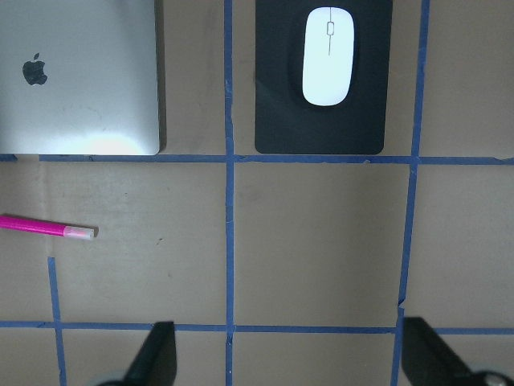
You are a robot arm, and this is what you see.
How far are the fingers' ends from the mouse at (x=329, y=27) (mm)? No need to be exact. Tell me briefly.
Approximately 381 millimeters.

